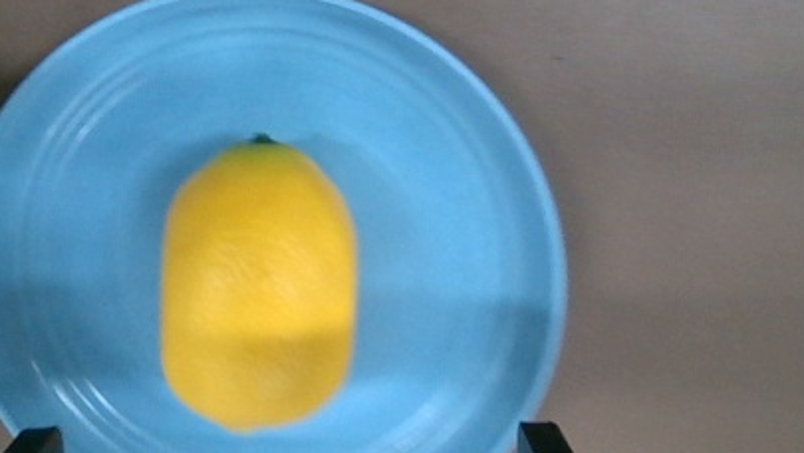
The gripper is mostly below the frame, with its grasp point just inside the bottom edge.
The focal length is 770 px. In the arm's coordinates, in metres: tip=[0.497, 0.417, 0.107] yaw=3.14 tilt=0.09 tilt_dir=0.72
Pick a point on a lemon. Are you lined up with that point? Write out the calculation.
Lemon: pixel (261, 265)
Going straight down, the gripper lands at: (314, 335)
Offset right in the image ~ -0.014 m
Offset up in the image ~ 0.021 m
Image right, in the arm's axes = (cos(yaw), sin(yaw)) = (cos(3.14), sin(3.14)) = (-1.000, 0.002)
Image up, in the arm's axes = (-sin(yaw), cos(yaw)) = (-0.002, -1.000)
Move = offset right * image right + offset up * image up = -0.014 * (-1.000, 0.002) + 0.021 * (-0.002, -1.000) = (0.014, -0.021) m
Goal = tip + move = (0.497, 0.417) + (0.014, -0.021) = (0.511, 0.396) m
Distance to move = sqrt(0.014**2 + (-0.021)**2) = 0.025 m
Lined up (within 0.02 m)? 0.025 >= 0.02, so no
